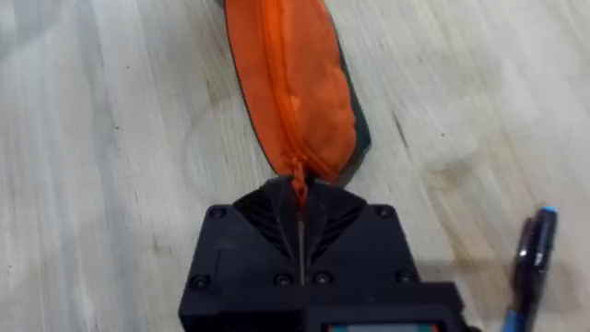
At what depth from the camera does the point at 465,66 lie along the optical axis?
25.1 cm

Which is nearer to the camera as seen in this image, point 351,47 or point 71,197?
point 351,47

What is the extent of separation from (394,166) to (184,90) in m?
0.19

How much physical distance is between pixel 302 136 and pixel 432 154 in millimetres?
102

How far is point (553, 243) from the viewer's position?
0.711 ft

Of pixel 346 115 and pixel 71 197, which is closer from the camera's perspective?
pixel 346 115

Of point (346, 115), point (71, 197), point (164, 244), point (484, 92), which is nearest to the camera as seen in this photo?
point (346, 115)

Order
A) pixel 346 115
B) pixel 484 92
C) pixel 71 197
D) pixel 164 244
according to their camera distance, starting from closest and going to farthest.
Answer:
pixel 346 115
pixel 484 92
pixel 164 244
pixel 71 197

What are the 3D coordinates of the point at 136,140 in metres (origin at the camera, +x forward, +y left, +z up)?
(0.294, 0.141, 0.018)

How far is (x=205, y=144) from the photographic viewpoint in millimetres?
280

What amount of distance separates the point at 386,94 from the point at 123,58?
0.797 ft

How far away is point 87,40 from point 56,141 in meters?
0.10

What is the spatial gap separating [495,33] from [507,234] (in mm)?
147

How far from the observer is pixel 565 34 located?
24.2cm

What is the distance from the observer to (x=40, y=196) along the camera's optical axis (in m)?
0.30

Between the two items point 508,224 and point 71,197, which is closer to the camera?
point 508,224

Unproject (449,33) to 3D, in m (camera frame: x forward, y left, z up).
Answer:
(0.259, -0.115, 0.098)

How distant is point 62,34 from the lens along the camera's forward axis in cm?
33.6

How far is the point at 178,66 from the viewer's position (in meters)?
0.30

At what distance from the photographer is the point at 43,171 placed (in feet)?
1.00

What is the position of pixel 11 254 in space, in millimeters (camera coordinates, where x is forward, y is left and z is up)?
(295, 251, -82)

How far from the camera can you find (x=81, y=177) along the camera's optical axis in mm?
297

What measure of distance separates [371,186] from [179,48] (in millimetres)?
210
